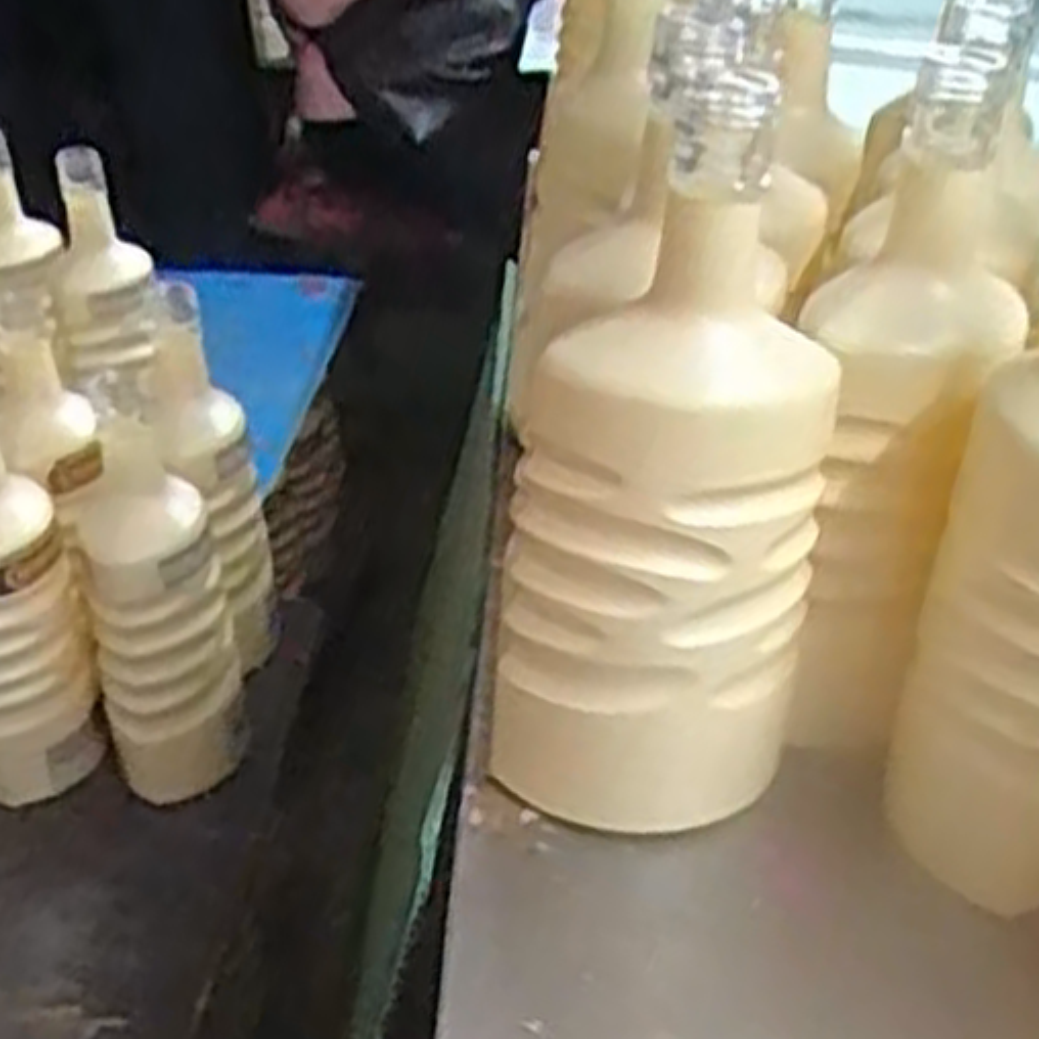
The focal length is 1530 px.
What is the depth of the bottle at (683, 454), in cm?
52.6
